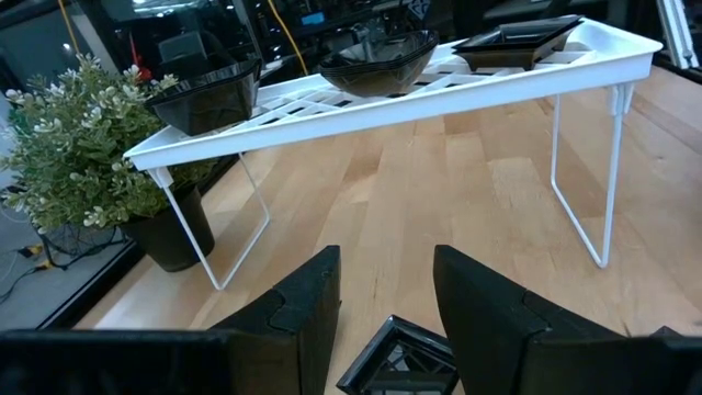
**Question:** How far must the jaws travel forward to reach the level of the small square black dish seen at (211, 100)? Answer in cm. Reply in plain English.
**Answer:** The small square black dish seen at (211, 100) lies ahead of the gripper tips, along the gripper axis, by 18.5cm.

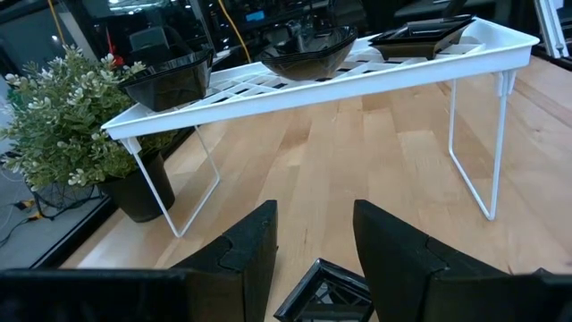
**Question:** How far must the jaws travel forward to reach the level of the small square black dish seen at (170, 84)? Answer in cm. Reply in plain English.
**Answer:** The small square black dish seen at (170, 84) lies ahead of the gripper tips, along the gripper axis, by 18.5cm.

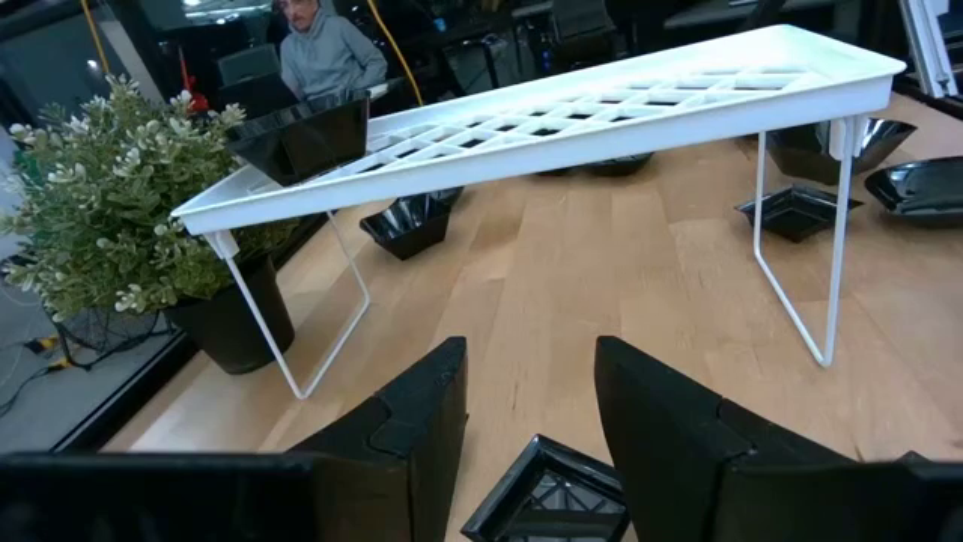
**Question:** How far must the jaws travel forward to reach the level of the tray seen at (918, 188)? Answer in cm. Reply in plain English.
**Answer:** The tray seen at (918, 188) lies ahead of the gripper tips, along the gripper axis, by 24.1cm.

